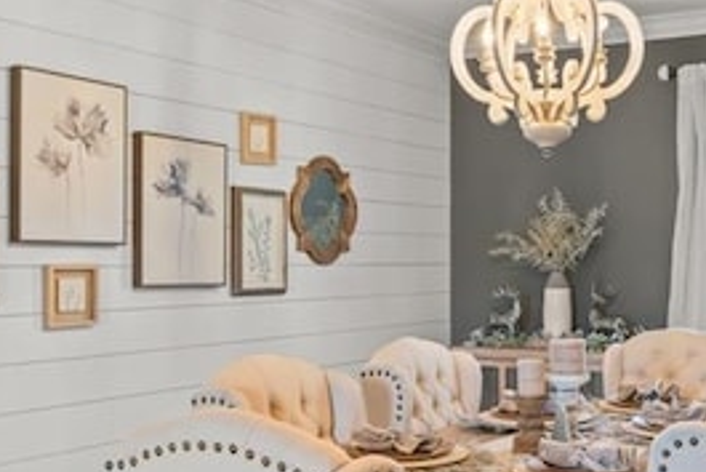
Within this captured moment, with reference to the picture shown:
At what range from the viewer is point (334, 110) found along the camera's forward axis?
4948mm

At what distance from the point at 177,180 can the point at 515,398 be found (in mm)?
1552

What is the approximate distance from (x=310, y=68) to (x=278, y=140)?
1.33ft

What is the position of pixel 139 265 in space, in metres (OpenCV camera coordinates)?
(-0.74, 0.10, 3.91)

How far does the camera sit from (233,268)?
434cm

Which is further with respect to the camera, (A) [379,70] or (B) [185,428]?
(A) [379,70]

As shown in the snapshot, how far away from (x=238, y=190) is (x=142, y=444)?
8.26 ft

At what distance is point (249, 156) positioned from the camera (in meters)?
4.44

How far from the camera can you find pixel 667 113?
5201mm

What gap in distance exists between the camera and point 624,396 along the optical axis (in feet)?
11.7

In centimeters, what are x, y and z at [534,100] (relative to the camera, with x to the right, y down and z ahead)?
(50, -37, 300)

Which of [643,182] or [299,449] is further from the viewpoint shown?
[643,182]

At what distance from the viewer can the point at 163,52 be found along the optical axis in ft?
13.3

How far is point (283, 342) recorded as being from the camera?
4.60 metres

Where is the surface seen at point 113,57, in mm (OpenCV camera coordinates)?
(-813, -609, 3863)

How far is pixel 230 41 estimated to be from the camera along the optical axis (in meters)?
4.36

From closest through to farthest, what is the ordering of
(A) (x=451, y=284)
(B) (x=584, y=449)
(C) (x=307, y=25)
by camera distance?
(B) (x=584, y=449) → (C) (x=307, y=25) → (A) (x=451, y=284)

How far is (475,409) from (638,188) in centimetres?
186

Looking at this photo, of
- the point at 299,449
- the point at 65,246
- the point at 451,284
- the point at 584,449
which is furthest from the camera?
the point at 451,284

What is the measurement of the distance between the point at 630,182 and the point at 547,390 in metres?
2.32

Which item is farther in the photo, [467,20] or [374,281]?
[374,281]

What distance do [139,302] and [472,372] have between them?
1207 mm

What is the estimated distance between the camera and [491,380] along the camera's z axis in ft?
18.4
